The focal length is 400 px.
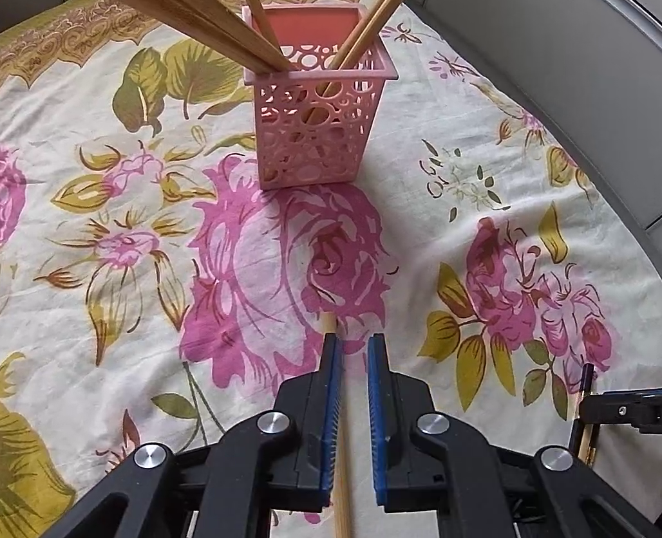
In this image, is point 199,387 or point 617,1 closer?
point 199,387

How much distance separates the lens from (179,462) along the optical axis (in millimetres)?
65

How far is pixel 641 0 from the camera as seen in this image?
0.374m

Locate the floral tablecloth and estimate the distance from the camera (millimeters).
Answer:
(56,241), 224 millimeters

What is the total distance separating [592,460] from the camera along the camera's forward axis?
7.80 inches

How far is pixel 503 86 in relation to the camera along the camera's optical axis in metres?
0.746

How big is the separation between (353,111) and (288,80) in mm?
49

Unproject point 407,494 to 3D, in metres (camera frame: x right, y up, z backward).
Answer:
(0.013, -0.039, -0.060)

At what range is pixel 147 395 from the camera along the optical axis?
0.197 m

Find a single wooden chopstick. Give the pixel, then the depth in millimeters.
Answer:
(344, 537), 175 millimeters

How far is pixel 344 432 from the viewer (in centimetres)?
20.2

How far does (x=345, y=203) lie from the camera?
10.43 inches

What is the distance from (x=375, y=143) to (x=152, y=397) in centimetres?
23.4

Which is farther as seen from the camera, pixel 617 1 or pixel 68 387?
pixel 617 1

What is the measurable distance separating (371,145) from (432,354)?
16.1 centimetres

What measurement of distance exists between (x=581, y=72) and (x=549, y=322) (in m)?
0.596

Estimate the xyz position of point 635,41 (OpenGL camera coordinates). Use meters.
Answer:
(0.500, 0.374, -0.428)

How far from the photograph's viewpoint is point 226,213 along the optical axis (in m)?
0.251

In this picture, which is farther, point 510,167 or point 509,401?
point 510,167
